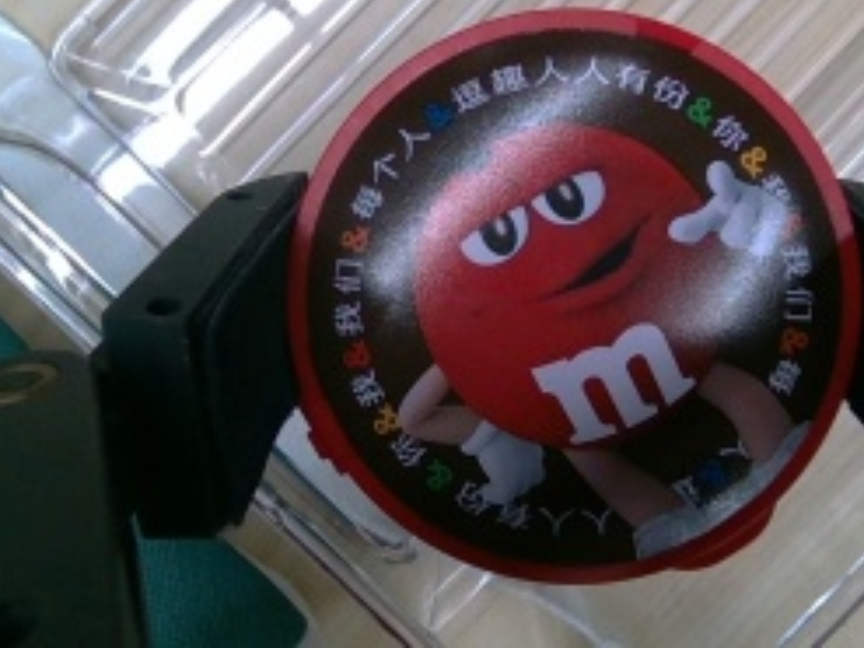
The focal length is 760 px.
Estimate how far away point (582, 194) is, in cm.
7.3
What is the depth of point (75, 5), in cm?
16.5
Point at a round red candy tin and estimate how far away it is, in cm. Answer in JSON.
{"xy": [575, 271], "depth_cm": 7.3}
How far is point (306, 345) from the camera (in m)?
0.078
